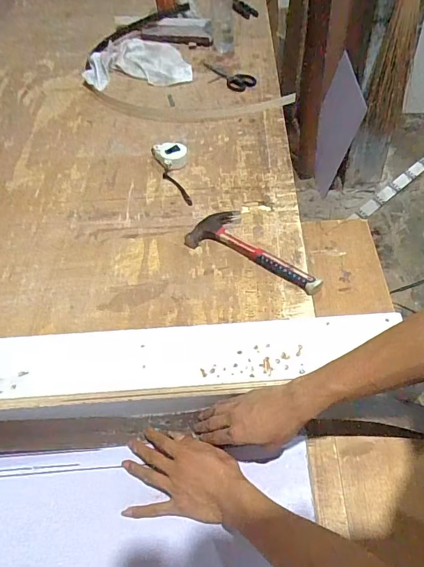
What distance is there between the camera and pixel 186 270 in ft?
2.578

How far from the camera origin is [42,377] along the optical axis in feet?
2.144

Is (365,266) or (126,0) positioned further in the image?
(126,0)

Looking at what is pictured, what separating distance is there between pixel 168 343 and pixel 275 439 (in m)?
0.258

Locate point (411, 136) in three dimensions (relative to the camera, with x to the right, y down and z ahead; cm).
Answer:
(119.1, -84.6, 231.8)

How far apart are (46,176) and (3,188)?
9.6 cm

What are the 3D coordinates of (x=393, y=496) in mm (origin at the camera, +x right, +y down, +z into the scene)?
(242, 283, 478)

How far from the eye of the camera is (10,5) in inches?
71.53

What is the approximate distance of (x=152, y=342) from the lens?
664mm

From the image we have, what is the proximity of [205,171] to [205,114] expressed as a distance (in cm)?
24.3

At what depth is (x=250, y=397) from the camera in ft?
1.649

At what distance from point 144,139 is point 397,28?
115.2 centimetres

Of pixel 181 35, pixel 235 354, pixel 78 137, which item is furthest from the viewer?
pixel 181 35

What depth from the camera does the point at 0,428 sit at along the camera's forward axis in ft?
2.005

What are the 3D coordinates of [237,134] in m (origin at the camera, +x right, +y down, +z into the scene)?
(0.078, -0.366, 1.061)

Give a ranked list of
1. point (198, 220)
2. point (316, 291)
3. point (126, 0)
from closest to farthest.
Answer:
point (316, 291)
point (198, 220)
point (126, 0)

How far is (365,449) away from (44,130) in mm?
1130

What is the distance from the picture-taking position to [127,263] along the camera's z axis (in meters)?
0.818

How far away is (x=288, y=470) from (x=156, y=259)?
468 mm

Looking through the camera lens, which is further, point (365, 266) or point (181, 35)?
point (181, 35)

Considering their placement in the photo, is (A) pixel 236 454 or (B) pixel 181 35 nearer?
(A) pixel 236 454

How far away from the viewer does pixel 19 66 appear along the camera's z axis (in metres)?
1.469

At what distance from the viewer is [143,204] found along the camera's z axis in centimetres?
92.9
